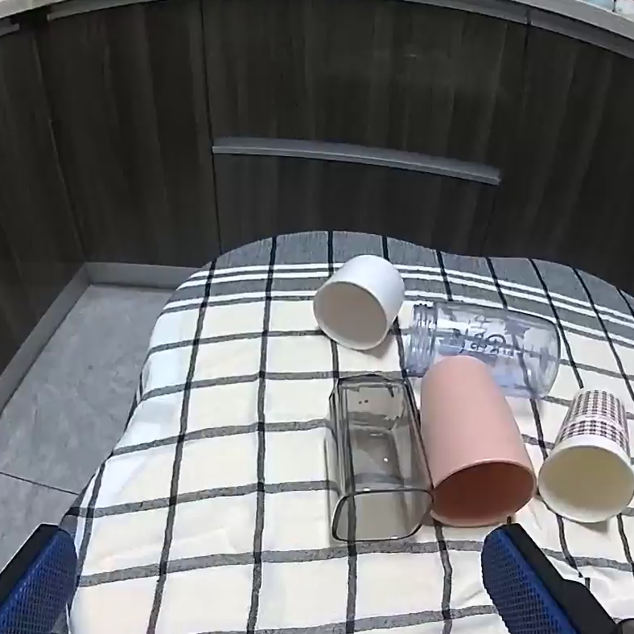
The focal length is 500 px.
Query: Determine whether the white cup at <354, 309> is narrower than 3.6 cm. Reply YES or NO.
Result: NO
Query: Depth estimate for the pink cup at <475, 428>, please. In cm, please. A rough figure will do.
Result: 29 cm
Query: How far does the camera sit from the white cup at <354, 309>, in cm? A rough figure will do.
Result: 41 cm
